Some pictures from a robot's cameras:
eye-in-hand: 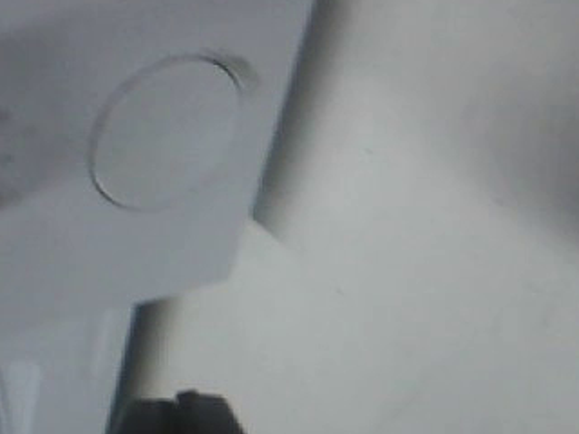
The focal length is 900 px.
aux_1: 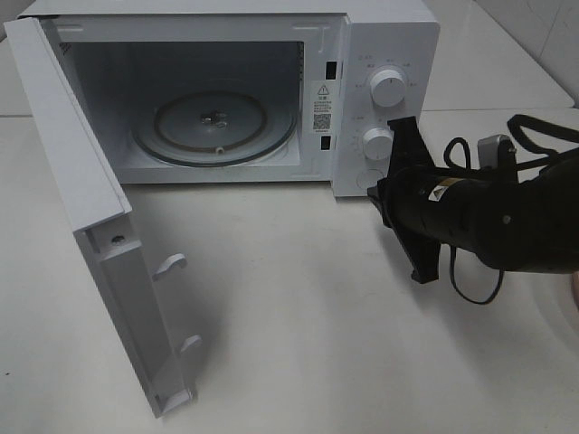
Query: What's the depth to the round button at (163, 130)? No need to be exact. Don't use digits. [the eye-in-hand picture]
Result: Seven inches.
